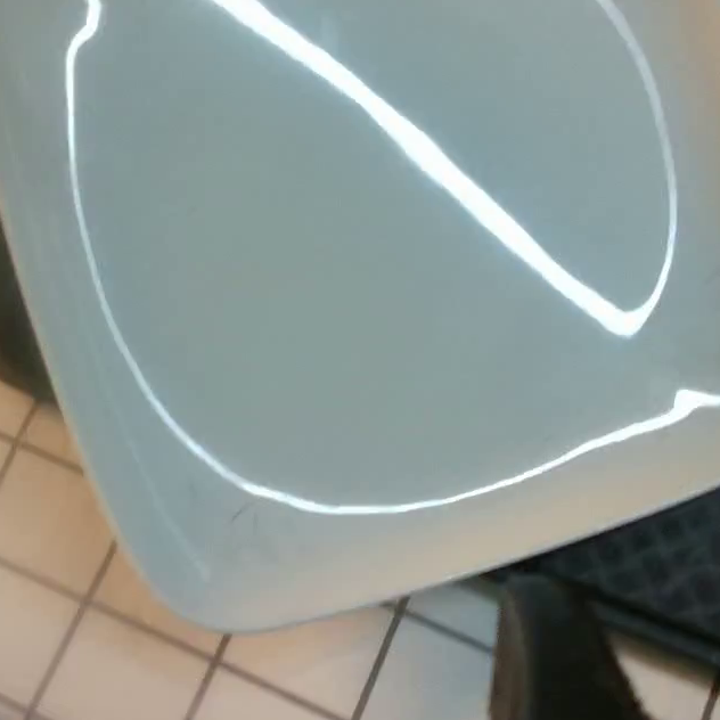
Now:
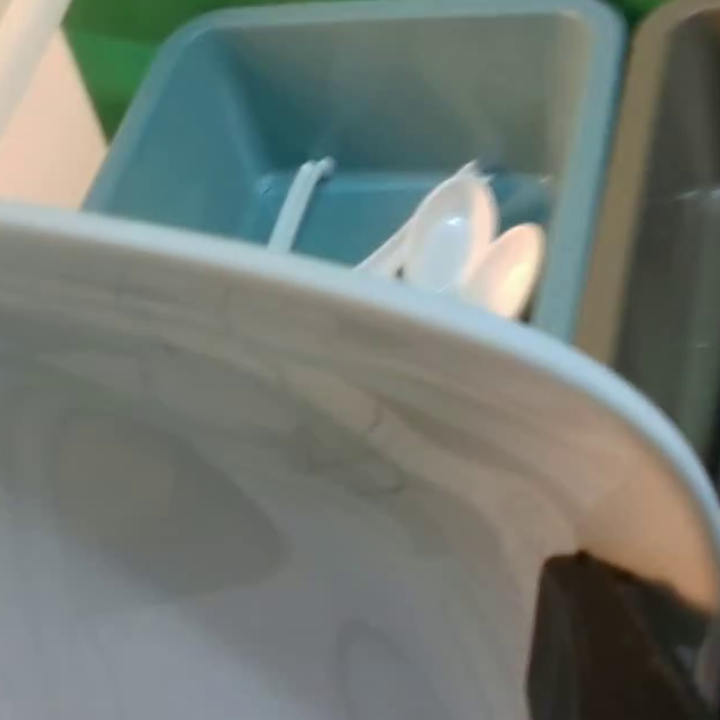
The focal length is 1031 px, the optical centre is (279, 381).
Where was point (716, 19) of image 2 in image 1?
out of view
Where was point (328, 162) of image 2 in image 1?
out of view
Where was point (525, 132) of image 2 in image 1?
out of view
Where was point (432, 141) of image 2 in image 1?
out of view
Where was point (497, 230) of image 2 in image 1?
out of view
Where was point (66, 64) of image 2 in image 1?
out of view
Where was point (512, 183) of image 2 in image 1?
out of view
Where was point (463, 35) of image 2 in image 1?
out of view
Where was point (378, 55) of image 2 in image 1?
out of view
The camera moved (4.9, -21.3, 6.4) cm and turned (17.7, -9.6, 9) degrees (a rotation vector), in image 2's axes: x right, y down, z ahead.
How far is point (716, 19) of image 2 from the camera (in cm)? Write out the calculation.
Same point in image 1: out of view, so can't triangulate
Depth: about 43.0 cm
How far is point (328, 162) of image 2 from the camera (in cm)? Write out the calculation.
Same point in image 1: out of view, so can't triangulate
Depth: about 55.6 cm
